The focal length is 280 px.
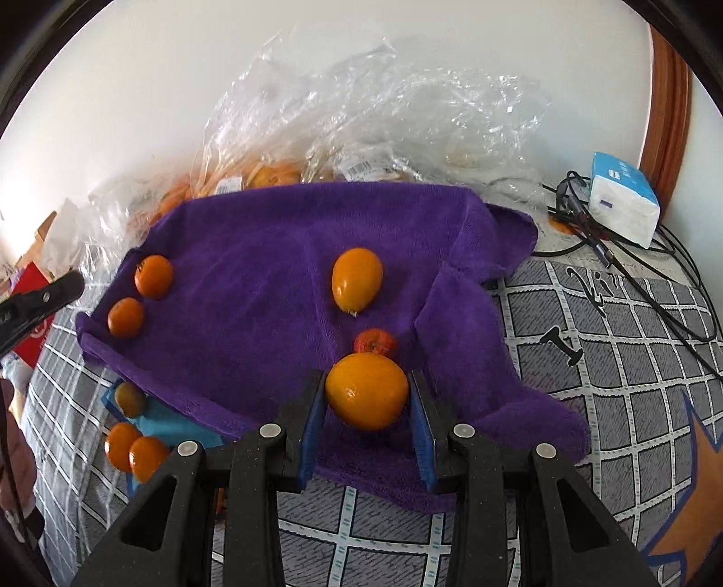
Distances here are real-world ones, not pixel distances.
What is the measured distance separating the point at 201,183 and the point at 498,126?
0.379 meters

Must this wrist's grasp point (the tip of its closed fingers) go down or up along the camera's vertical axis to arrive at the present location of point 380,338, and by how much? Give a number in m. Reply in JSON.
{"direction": "up", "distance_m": 0.021}

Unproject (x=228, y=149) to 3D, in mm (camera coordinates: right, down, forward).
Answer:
(-186, -213, 297)

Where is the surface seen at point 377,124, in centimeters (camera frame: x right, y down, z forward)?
(1.2, -20.0, 25.8)

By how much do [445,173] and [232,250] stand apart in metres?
0.220

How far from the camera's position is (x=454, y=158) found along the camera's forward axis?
0.865 feet

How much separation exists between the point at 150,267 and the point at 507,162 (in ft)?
1.235

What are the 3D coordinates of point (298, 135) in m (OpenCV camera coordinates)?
(-0.084, -0.213, 0.289)

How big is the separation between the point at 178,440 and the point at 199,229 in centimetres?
23.0

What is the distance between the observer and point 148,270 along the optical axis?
0.637 ft

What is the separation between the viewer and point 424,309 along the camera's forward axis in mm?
159

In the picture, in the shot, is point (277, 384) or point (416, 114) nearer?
point (277, 384)

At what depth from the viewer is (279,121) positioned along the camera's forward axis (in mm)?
279

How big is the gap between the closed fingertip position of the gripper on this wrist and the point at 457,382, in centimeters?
4.2

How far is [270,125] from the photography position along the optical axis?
28.2cm

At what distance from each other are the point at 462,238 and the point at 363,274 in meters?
0.071

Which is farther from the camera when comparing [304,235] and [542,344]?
[304,235]

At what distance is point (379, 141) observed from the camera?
9.95 inches

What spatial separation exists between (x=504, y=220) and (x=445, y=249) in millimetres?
57

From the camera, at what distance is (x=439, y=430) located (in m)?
0.078

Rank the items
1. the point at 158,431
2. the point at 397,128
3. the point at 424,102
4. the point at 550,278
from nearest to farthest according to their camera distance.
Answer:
the point at 158,431 < the point at 550,278 < the point at 424,102 < the point at 397,128

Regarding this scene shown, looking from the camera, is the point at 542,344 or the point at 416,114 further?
the point at 416,114

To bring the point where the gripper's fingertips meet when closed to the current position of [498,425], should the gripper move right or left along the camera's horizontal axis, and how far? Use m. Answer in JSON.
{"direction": "right", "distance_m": 0.047}

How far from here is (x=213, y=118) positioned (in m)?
0.269

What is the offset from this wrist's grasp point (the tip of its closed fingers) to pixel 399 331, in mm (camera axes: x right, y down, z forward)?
(18, -23, 31)

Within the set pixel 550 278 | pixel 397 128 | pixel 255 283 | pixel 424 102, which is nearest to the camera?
pixel 550 278

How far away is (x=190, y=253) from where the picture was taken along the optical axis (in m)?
0.252
